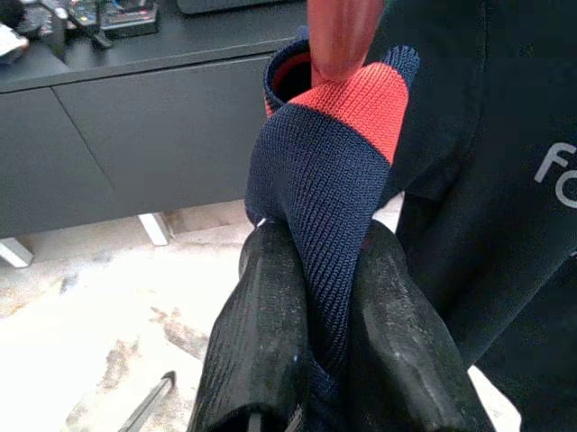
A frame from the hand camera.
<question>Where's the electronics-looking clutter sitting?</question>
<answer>on top of the dark cabinet</answer>
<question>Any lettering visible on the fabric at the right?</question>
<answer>Yes, part of some pale lettering shows at the right edge.</answer>
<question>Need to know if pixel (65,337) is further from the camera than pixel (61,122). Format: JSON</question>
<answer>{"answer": true}</answer>
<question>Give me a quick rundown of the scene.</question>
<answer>Two black gripper fingers are pinching a piece of ribbed knit fabric in navy and red-orange, with a glossy red object touching it from above. Dark fabric with pale lettering fills the right side. Behind are a dark cabinet with clutter on top and a pale, blotchy floor.</answer>
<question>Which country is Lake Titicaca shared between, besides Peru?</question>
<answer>Bolivia</answer>
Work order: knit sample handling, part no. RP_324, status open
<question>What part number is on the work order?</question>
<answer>The part number is RP_324.</answer>
